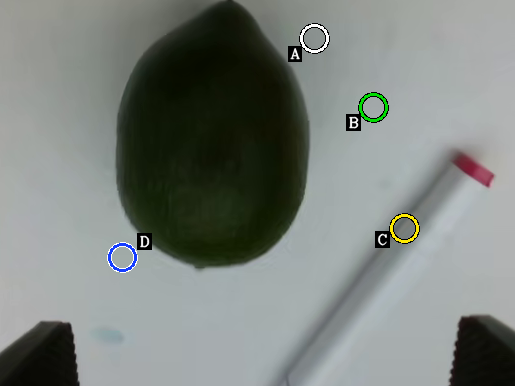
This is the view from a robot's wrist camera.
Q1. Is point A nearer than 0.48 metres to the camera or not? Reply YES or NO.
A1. YES

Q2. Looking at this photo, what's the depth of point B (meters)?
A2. 0.224 metres

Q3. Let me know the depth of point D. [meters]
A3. 0.231 metres

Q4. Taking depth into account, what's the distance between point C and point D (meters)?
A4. 0.115 metres

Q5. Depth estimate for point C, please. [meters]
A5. 0.245 metres

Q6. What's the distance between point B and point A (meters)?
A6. 0.036 metres

